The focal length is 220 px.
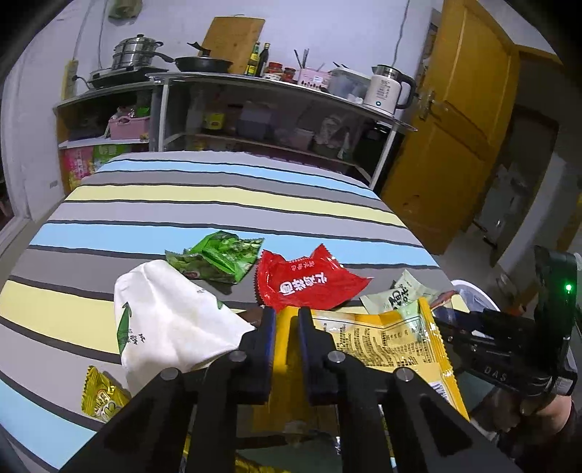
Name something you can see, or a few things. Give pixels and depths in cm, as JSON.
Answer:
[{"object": "striped bed", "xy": [225, 197], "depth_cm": 29.1}, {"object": "yellow wrapper", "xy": [392, 342], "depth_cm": 12.3}]

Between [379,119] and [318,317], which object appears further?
[379,119]

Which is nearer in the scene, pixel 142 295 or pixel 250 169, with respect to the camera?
pixel 142 295

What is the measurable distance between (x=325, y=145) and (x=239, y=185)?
3.176 ft

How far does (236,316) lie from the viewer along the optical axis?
0.13 meters

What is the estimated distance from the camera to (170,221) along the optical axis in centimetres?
22.5

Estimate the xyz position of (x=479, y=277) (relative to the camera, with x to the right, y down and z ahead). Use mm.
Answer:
(1724, 206, 1464)

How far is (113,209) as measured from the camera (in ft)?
0.70

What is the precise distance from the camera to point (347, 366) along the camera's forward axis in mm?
73

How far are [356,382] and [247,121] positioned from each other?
1.22 metres

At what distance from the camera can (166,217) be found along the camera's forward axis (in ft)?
0.75

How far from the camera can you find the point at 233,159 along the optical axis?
39.3 centimetres

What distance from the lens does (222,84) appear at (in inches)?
34.08

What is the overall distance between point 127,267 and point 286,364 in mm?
165

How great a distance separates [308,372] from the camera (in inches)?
2.93

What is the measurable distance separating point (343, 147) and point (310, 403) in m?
1.28

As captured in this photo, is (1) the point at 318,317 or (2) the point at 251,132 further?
(2) the point at 251,132

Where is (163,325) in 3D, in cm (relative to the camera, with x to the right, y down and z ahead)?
(-7.8, 4.4, 11.8)
